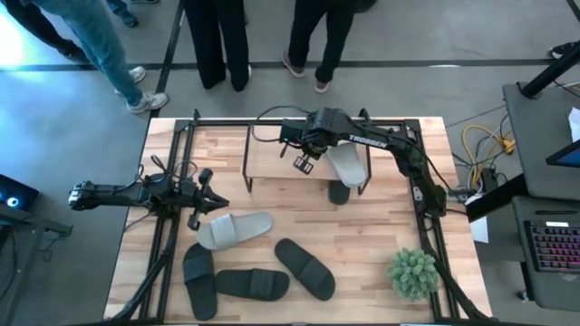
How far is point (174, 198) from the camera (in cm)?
85.2
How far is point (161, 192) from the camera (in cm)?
78.8
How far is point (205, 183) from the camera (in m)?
0.892
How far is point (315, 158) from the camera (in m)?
0.860
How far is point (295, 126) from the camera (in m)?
0.735
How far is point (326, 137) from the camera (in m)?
0.682
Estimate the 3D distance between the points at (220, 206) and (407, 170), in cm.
53.5
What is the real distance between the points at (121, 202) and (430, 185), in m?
0.946
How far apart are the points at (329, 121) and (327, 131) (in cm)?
2.4
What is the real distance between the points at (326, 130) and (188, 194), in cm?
41.9
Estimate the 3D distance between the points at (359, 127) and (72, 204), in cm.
87.0
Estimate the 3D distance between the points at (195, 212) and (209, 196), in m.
0.060
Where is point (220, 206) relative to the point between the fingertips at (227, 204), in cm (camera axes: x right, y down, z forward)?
-2.0, 0.4, -0.8
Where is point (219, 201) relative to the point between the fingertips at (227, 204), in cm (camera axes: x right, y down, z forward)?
-2.6, -0.8, 0.4
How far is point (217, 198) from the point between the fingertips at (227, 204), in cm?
3.4
